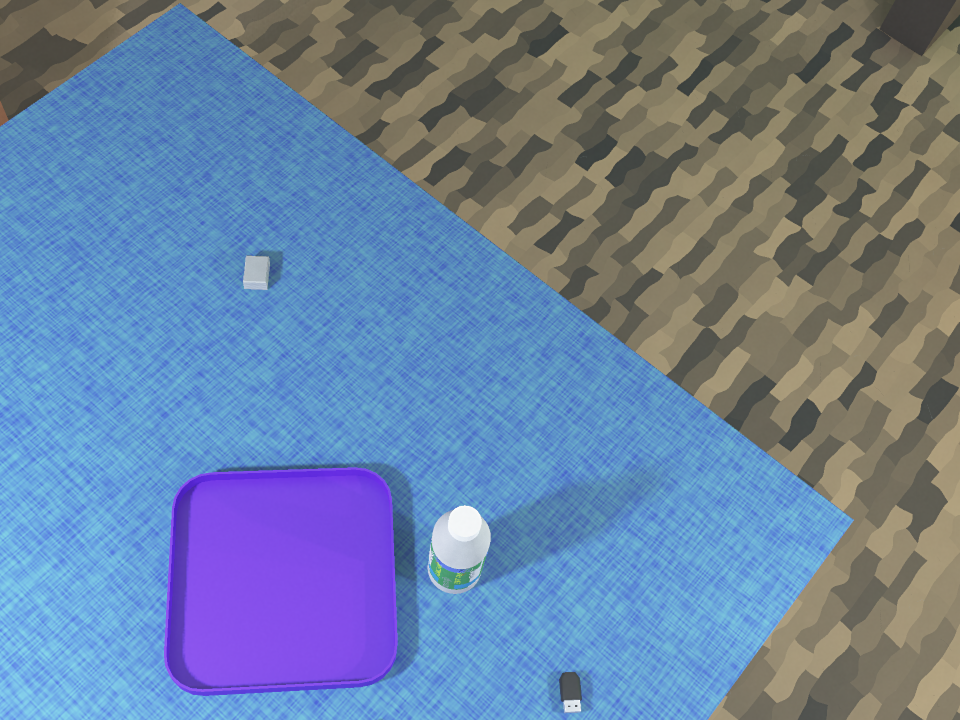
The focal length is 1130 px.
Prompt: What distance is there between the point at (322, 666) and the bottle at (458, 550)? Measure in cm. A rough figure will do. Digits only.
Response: 19

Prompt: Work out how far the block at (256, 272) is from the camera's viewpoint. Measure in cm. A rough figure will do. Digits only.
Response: 128

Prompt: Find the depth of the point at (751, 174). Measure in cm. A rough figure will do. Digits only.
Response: 251

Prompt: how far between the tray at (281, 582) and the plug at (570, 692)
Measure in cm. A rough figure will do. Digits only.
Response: 31

